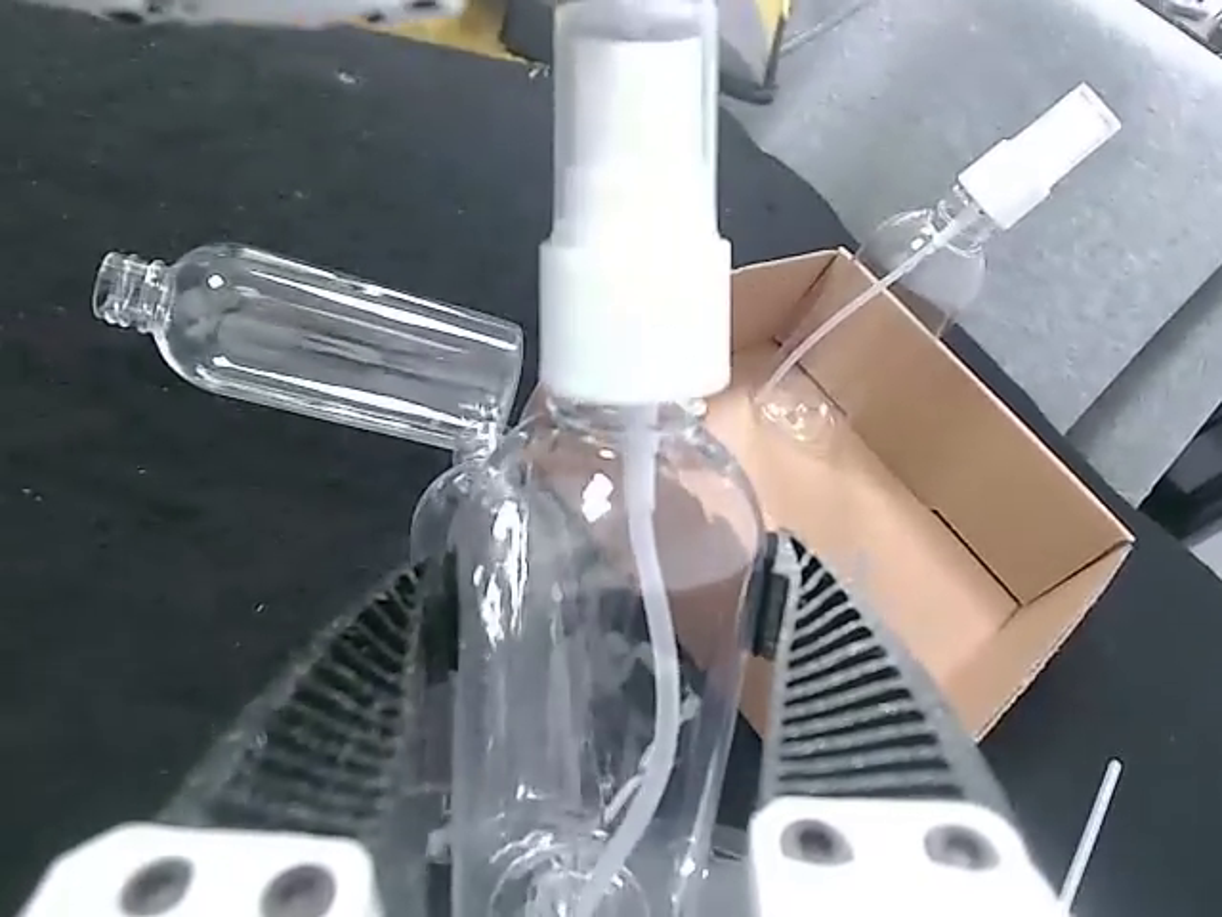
the bottle at [256, 325] width, estimated - 0.040 m
the cardboard box at [961, 530]/the grey cloth at [902, 90] closer to camera - the cardboard box
distance camera to the bottle at [256, 325] - 0.229 m
